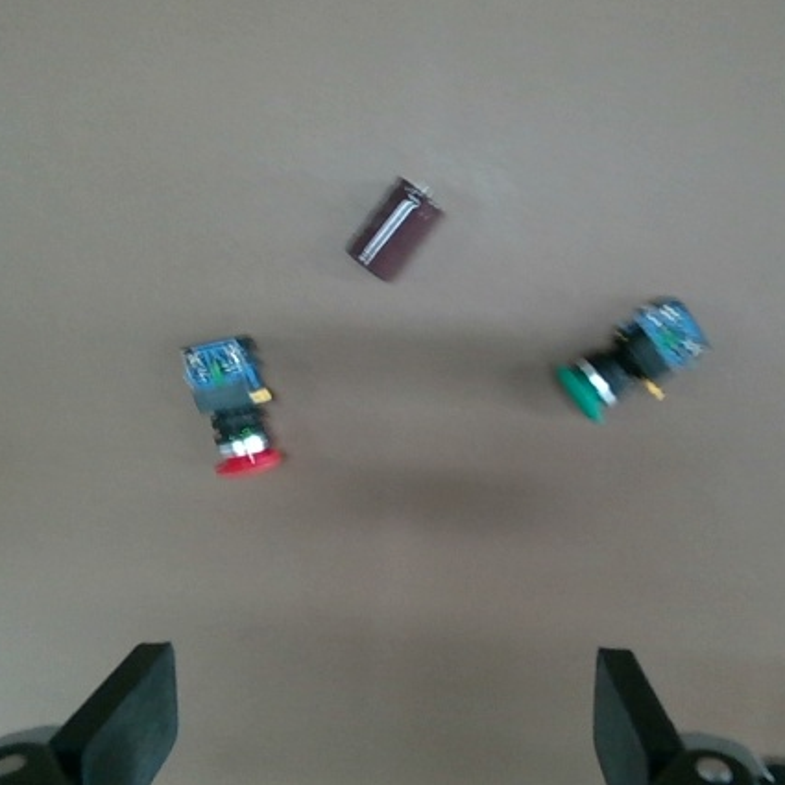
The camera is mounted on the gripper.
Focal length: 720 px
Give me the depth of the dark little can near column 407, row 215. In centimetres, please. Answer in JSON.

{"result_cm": 38.8}

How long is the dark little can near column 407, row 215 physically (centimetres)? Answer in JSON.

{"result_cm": 5.4}

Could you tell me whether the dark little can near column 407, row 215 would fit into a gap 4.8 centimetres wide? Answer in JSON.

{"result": true}

